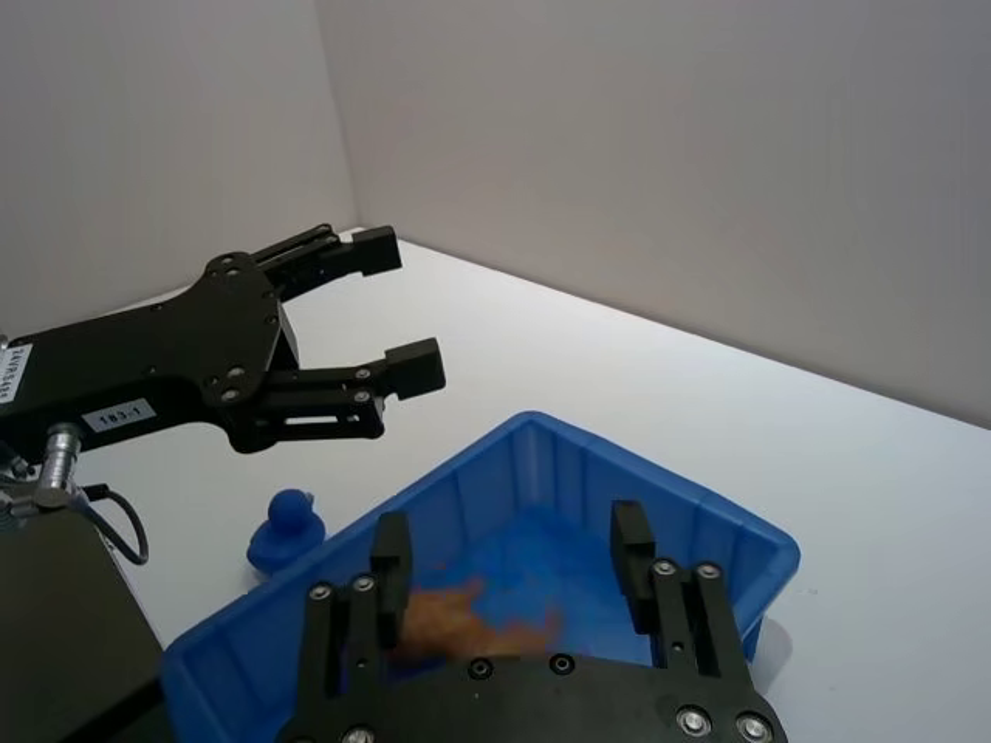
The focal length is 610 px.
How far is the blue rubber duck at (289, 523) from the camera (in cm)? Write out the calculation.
Physical size ≈ 4.8 cm
Edges: (246, 552), (314, 508)
Size in the image = √((314 - 246)² + (552 - 508)²) = 81 px
Distance from the camera = focal length × physical size / size in the image = 610 × 4.8 / 81 = 36.1 cm
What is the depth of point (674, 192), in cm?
55.1
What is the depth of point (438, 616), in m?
0.31
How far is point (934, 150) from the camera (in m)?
0.40
